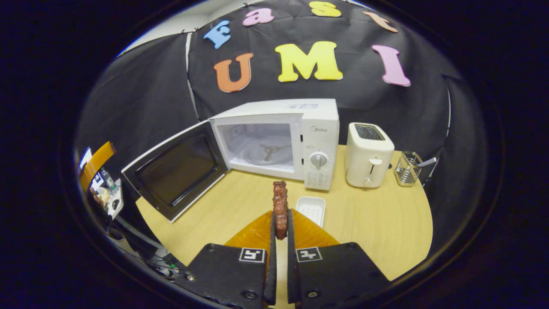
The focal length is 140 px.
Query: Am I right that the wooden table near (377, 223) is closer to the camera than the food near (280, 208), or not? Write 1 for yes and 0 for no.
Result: 0
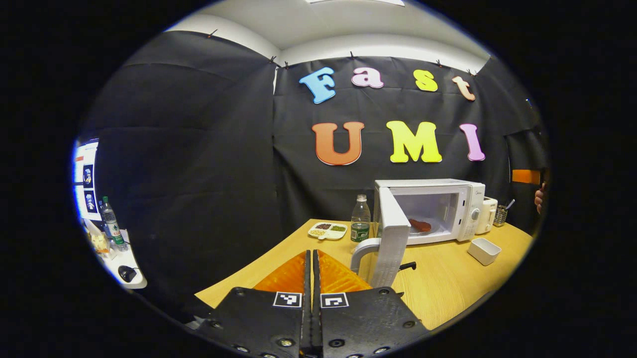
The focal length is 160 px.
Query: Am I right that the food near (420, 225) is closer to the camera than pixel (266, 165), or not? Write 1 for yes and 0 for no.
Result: 1
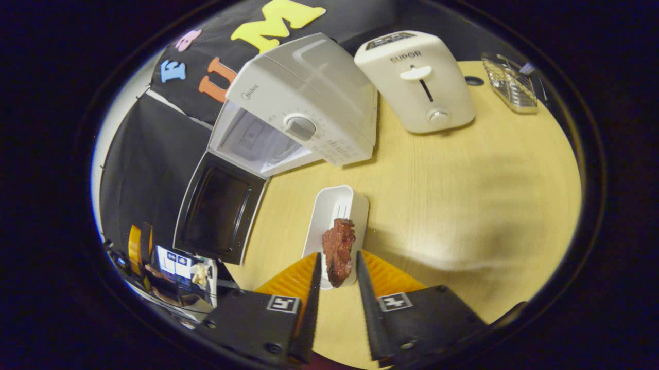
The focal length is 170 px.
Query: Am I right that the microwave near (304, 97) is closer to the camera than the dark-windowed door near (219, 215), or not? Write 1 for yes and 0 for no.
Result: 1
